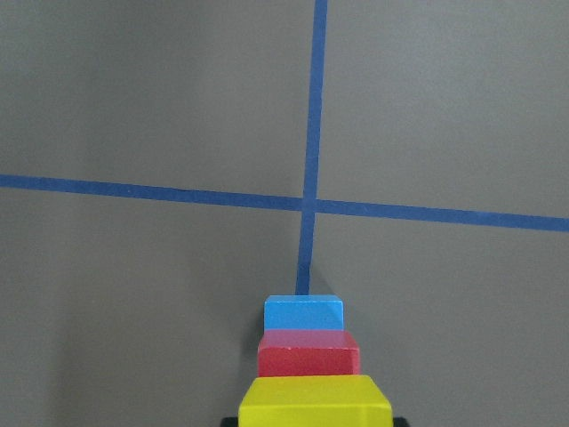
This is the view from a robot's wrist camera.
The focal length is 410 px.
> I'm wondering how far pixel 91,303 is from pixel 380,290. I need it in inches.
8.4 inches.
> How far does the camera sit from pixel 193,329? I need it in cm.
30.2 centimetres.
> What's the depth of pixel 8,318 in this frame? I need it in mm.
309 millimetres.
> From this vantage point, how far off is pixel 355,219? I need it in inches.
12.0 inches.
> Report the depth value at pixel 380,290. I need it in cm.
29.9 centimetres.
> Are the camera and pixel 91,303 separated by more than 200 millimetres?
Yes.
